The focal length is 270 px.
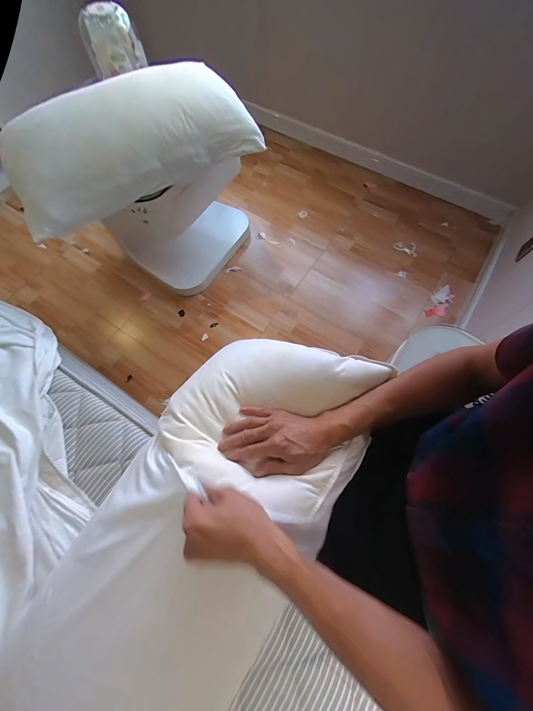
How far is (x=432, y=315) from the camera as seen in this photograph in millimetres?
1341

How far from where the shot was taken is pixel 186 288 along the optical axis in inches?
57.55

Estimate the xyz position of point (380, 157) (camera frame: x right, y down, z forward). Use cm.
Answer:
(75.0, -129.4, 172.2)

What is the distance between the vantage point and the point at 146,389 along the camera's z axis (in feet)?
4.240

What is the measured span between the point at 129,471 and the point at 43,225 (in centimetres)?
79.3

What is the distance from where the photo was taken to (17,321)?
87.6 cm

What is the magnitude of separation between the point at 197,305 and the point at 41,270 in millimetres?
968

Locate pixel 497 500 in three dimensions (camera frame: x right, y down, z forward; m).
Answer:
(0.231, 0.144, 0.255)

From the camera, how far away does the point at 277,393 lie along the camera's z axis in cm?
46.7

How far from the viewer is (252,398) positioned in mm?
475

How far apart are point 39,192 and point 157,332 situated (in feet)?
2.188

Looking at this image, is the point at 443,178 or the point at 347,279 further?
the point at 443,178

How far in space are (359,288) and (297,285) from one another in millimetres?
334

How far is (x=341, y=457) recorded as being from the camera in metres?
0.412

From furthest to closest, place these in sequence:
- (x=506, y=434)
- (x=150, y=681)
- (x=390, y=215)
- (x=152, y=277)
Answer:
1. (x=390, y=215)
2. (x=152, y=277)
3. (x=150, y=681)
4. (x=506, y=434)

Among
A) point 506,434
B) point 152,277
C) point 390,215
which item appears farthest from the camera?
point 390,215

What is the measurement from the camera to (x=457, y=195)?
163.8 cm

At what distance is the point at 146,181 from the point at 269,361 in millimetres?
796

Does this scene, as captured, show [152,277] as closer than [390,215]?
Yes

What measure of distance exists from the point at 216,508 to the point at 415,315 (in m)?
1.374

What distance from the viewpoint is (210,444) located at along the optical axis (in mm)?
446

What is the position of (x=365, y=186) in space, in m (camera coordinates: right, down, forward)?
(0.671, -1.138, 1.782)

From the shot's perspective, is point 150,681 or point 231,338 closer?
point 150,681
